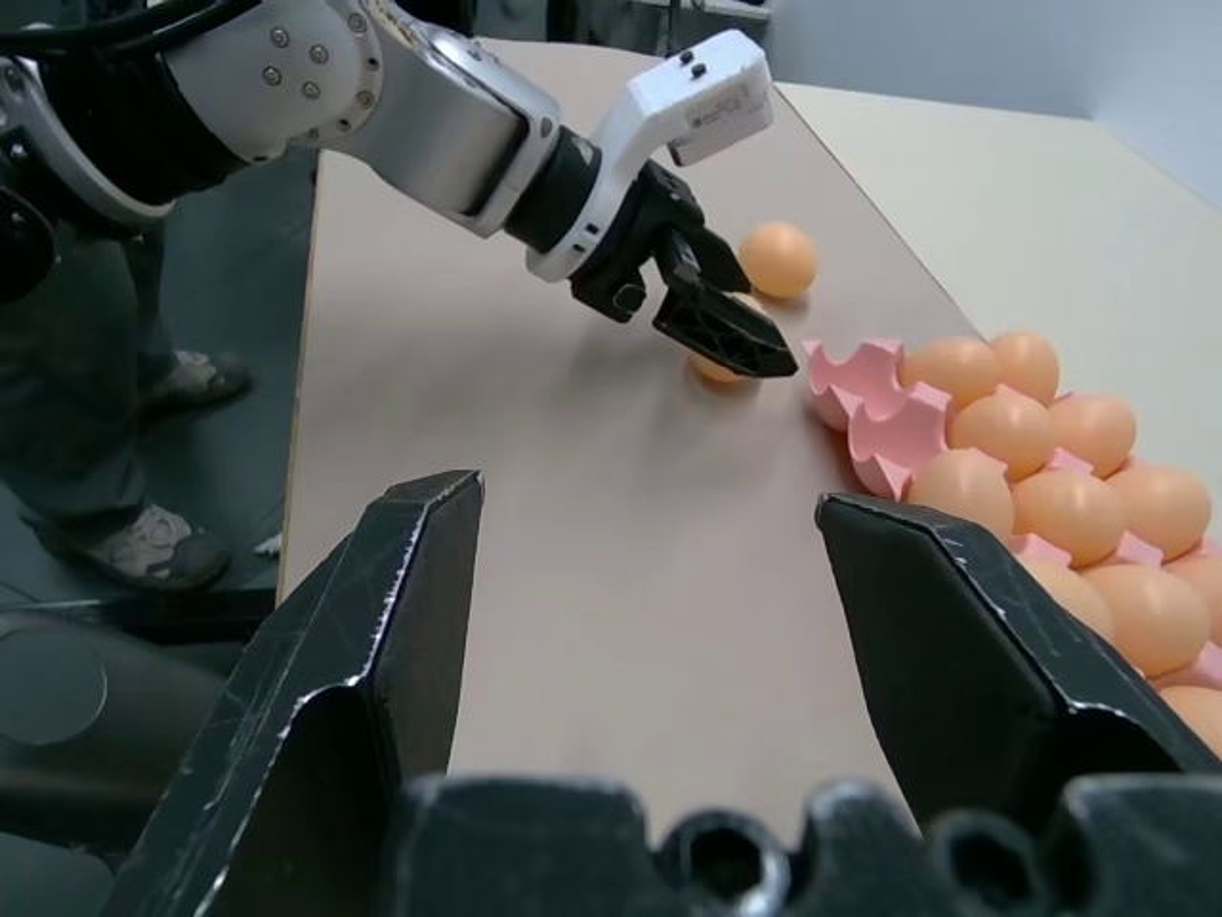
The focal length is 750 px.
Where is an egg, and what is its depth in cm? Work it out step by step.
Pixel: (1159, 619)
Edges: (1133, 565), (1178, 668)
Size in pixels = √((1178 − 1133)² + (668 − 565)²) = 112 px
Real size ≈ 3.6 cm
Depth = focal length × real size ÷ size in pixels = 750 × 3.6 ÷ 112 = 24.1 cm
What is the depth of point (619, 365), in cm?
37.0
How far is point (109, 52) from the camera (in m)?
0.224
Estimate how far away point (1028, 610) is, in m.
0.066
